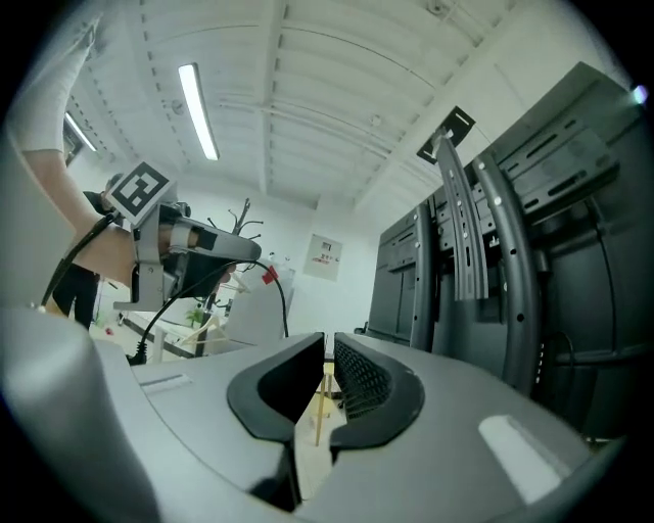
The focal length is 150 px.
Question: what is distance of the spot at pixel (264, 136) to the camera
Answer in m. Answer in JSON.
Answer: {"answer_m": 1.39}

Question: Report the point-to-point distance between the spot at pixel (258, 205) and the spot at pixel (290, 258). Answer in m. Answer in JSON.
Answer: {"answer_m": 1.23}

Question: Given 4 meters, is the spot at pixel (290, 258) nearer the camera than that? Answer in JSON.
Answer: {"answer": true}

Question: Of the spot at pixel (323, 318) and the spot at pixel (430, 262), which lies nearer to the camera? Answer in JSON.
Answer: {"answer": "spot at pixel (430, 262)"}

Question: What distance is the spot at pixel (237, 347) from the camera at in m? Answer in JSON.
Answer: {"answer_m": 1.19}

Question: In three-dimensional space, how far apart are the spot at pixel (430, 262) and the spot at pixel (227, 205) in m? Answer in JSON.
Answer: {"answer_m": 2.66}

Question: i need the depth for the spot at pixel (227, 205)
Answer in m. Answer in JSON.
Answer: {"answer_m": 2.09}

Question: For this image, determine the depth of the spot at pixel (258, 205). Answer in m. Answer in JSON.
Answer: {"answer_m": 2.23}

